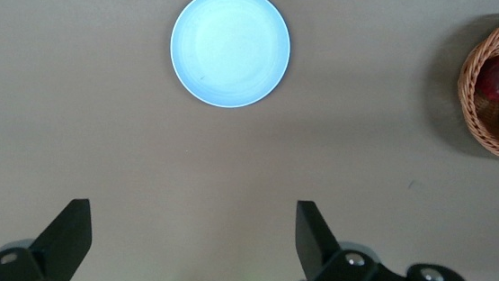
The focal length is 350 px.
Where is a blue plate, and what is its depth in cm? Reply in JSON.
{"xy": [231, 40], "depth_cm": 59.6}
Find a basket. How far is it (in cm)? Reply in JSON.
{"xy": [480, 112], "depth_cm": 56.9}
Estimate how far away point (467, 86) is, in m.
0.531
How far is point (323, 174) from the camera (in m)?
0.635
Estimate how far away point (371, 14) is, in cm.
58.4
